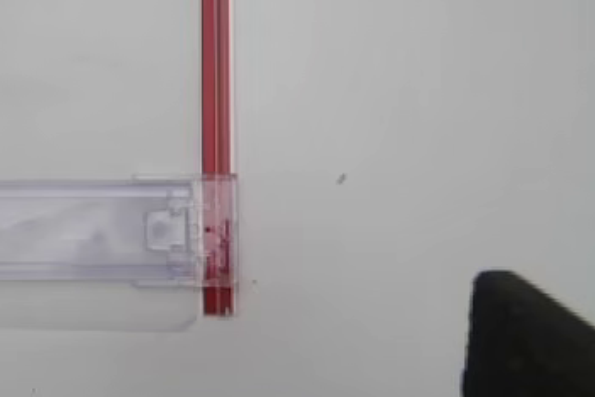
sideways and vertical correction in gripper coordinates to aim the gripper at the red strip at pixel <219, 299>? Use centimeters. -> 1.3 centimeters to the right; 9.4 centimeters down
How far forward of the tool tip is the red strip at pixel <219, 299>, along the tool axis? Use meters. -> 0.144 meters
